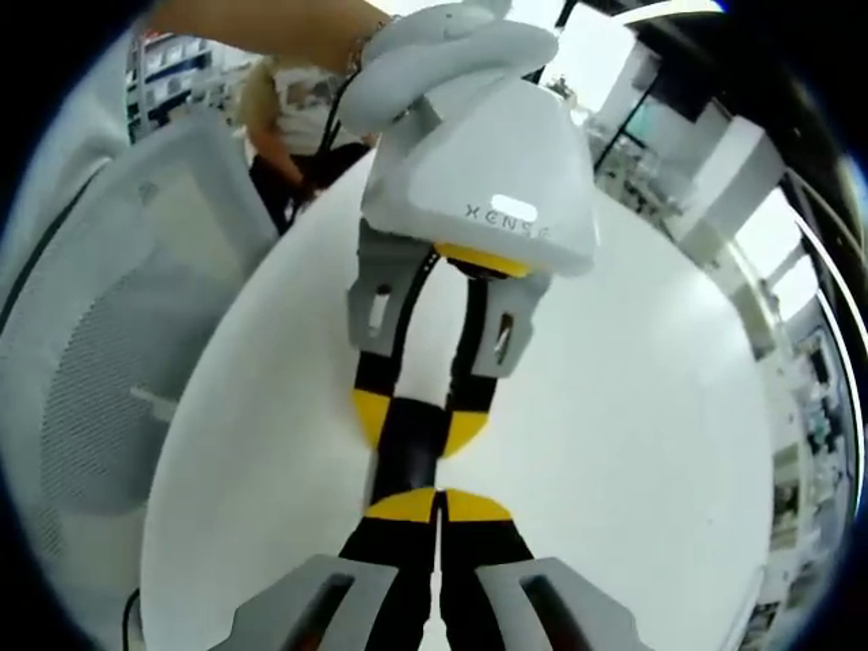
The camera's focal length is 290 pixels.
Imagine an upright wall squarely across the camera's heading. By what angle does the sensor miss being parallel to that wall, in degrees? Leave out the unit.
56
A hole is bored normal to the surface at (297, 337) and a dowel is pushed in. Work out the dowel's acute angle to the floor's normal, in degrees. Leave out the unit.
0
